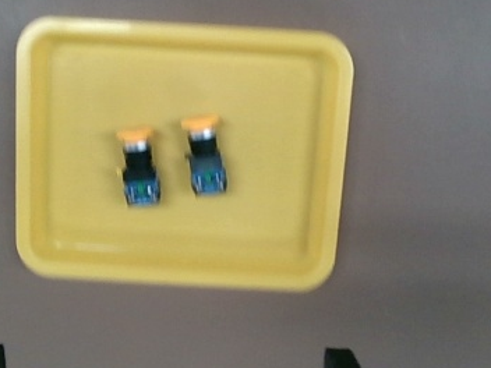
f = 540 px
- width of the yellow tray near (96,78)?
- 33.2 cm
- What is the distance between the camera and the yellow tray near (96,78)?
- 56.1 cm
